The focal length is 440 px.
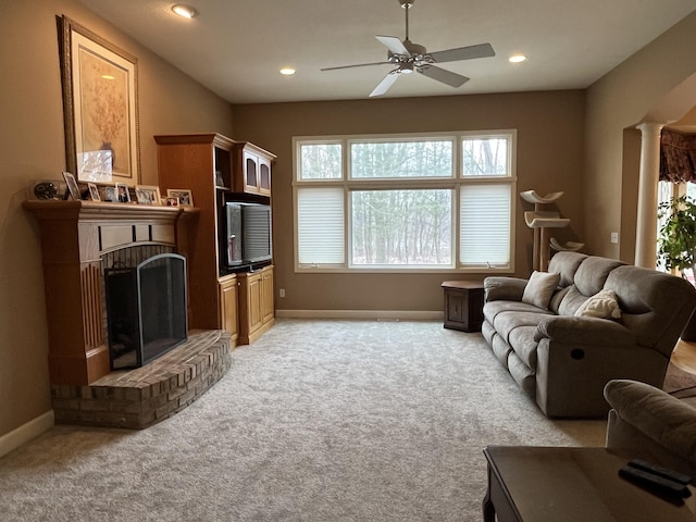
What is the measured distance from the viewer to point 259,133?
20.0 ft

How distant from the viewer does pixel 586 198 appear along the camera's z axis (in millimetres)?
5609

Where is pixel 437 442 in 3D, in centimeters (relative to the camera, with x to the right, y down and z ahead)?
(55, 110, 270)

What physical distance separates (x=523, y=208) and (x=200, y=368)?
4447mm

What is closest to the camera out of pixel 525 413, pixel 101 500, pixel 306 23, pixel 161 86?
pixel 101 500

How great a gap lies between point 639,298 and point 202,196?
3.76 meters

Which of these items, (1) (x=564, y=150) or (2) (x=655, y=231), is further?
(1) (x=564, y=150)

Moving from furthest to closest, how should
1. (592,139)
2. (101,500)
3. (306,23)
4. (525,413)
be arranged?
(592,139) > (306,23) > (525,413) > (101,500)

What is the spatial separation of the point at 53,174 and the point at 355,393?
2.65 meters

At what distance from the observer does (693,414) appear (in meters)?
1.48

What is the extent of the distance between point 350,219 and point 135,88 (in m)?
3.06

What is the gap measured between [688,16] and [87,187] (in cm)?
480

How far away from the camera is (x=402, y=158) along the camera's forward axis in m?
5.95

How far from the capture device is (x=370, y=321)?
5.93 metres

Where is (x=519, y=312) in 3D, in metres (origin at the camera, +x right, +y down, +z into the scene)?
(1.59, 0.48, 4.13)

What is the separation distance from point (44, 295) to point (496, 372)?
3.53 m

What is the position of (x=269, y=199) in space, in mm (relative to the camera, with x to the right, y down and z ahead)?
(-1041, -812, 5867)

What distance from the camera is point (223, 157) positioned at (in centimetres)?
492

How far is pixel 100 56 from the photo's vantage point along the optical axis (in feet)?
11.3

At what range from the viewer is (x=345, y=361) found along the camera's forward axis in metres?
4.24

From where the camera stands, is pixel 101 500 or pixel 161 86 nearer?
pixel 101 500

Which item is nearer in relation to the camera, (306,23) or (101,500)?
(101,500)

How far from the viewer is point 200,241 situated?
439 cm
